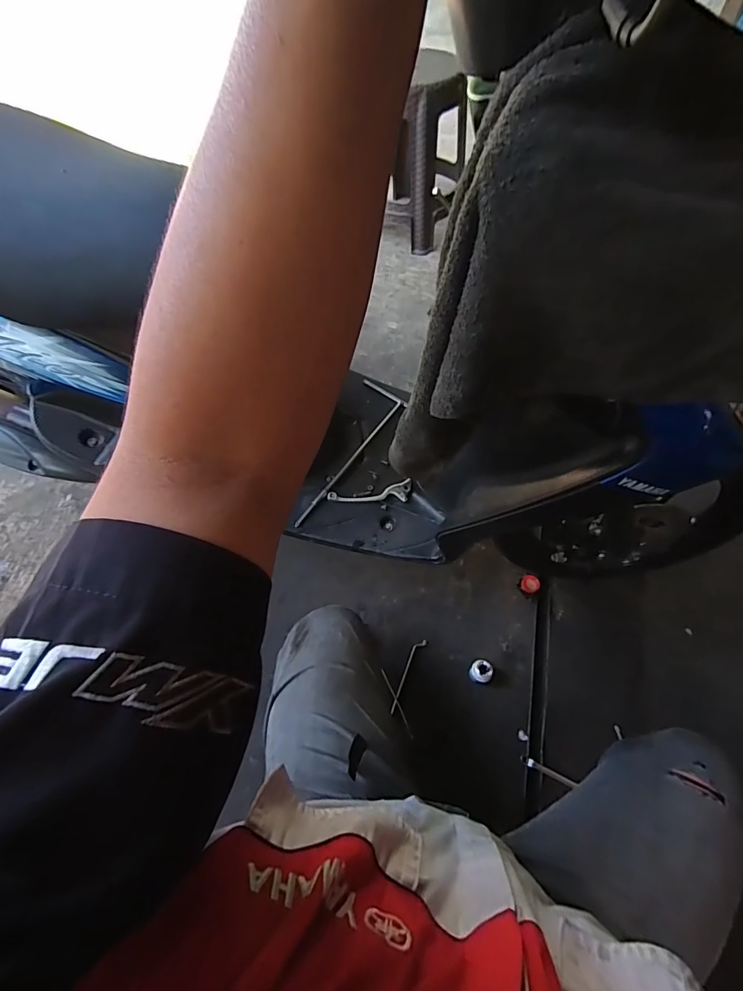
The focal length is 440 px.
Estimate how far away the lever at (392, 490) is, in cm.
84.1
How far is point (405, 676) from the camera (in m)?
0.925
